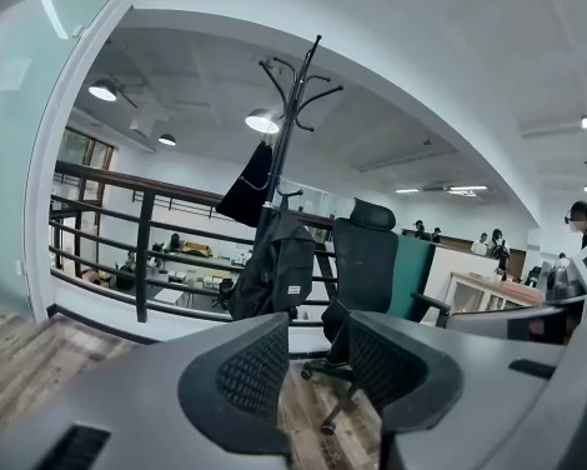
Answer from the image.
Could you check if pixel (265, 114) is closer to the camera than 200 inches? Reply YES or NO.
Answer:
YES.
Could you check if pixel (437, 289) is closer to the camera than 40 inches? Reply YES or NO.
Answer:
NO.
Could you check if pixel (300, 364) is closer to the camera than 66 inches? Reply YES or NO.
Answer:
YES.
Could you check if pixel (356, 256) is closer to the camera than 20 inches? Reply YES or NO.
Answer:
NO.
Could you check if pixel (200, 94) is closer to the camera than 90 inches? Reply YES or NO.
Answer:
NO.
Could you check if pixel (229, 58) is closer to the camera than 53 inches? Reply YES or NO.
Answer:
NO.
